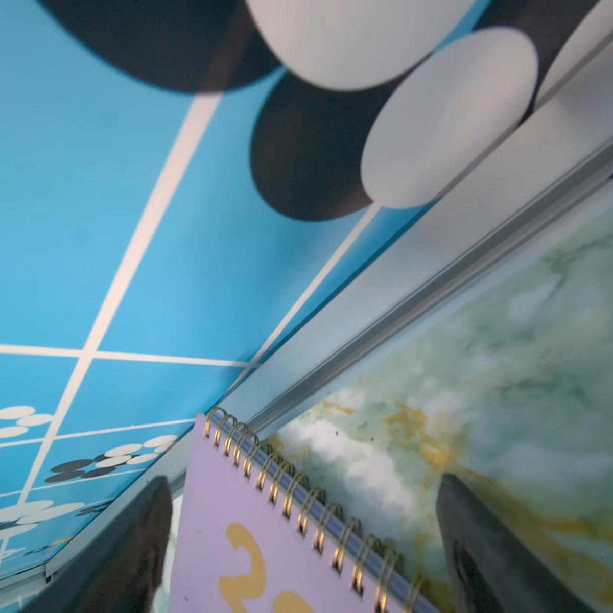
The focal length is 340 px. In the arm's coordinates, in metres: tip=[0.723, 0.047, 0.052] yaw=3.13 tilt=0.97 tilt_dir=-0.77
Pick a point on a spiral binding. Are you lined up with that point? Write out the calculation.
Spiral binding: at (236, 443)
Where the gripper would land if it went straight down: (363, 469)
Offset right in the picture ≈ -0.057 m
Offset up in the picture ≈ -0.001 m
Picture right, in the arm's axes = (cos(yaw), sin(yaw)) = (cos(3.13), sin(3.13)) = (-1.000, 0.012)
Picture up, in the arm's axes = (-sin(yaw), cos(yaw)) = (-0.012, -1.000)
Move = offset right * picture right + offset up * picture up = -0.057 * (-1.000, 0.012) + (-0.001) * (-0.012, -1.000) = (0.057, 0.000) m
Target = tip + move = (0.723, 0.047) + (0.057, 0.000) = (0.780, 0.047) m
Distance to move = sqrt(0.057^2 + 0.000^2) = 0.057 m
Lined up (within 0.02 m)? 0.057 >= 0.02, so no
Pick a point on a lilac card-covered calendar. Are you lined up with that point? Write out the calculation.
Lilac card-covered calendar: at (260, 558)
Where the gripper would land if it went straight down: (363, 469)
Offset right in the picture ≈ -0.042 m
Offset up in the picture ≈ -0.038 m
Picture right, in the arm's axes = (cos(yaw), sin(yaw)) = (cos(3.13), sin(3.13)) = (-1.000, 0.012)
Picture up, in the arm's axes = (-sin(yaw), cos(yaw)) = (-0.012, -1.000)
Move = offset right * picture right + offset up * picture up = -0.042 * (-1.000, 0.012) + (-0.038) * (-0.012, -1.000) = (0.042, 0.037) m
Target = tip + move = (0.723, 0.047) + (0.042, 0.037) = (0.765, 0.084) m
Distance to move = sqrt(0.042^2 + 0.037^2) = 0.056 m
Lined up (within 0.02 m)? 0.056 >= 0.02, so no
